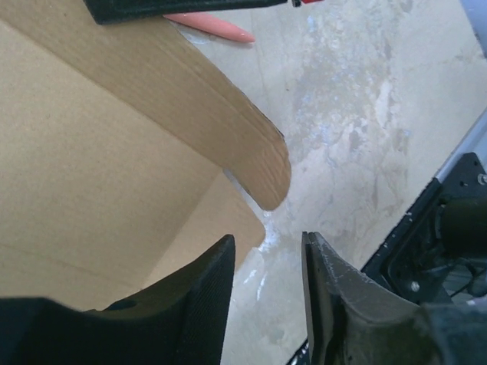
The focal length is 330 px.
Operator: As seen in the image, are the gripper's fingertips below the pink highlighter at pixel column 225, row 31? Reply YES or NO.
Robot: YES
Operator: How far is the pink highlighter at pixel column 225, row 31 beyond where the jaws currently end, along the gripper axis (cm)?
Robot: 17.0 centimetres
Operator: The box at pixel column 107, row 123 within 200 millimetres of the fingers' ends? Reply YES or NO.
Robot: YES
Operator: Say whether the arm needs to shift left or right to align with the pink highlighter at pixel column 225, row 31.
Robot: Left
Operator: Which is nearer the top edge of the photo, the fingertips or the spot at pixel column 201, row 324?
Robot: The fingertips
